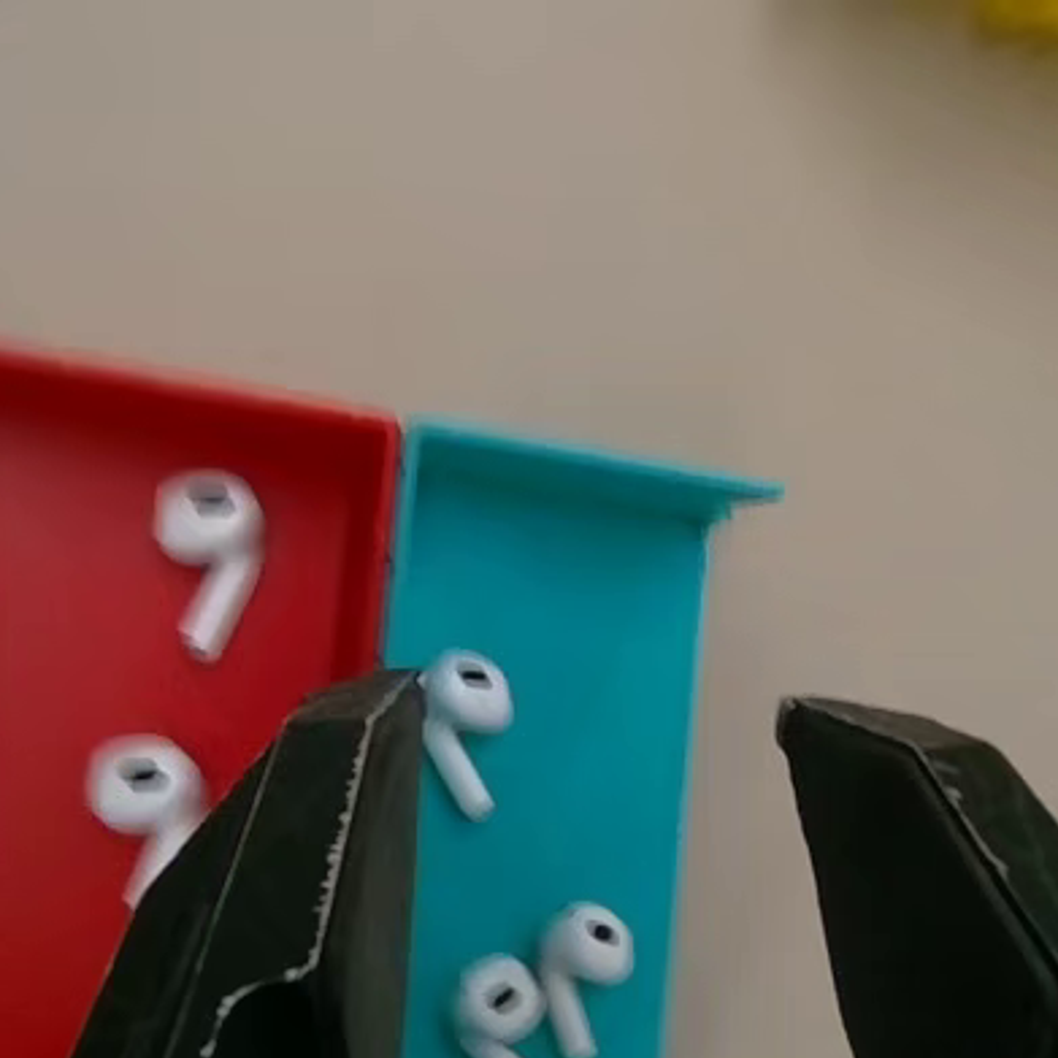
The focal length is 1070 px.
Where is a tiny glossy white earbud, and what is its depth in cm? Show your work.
Pixel: (501, 1007)
Edge pixels: (459, 1035), (534, 1029)
Span in the image = sqrt((534 - 459)**2 + (1035 - 1029)**2) = 75 px
Physical span ~ 1.5 cm
Distance = focal length * physical span / span in the image = 1070 * 1.5 / 75 = 21.4 cm
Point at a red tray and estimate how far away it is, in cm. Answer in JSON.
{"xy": [44, 637], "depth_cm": 18.7}
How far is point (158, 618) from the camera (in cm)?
19.3
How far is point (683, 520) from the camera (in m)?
0.224
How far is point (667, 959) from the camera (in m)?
0.223
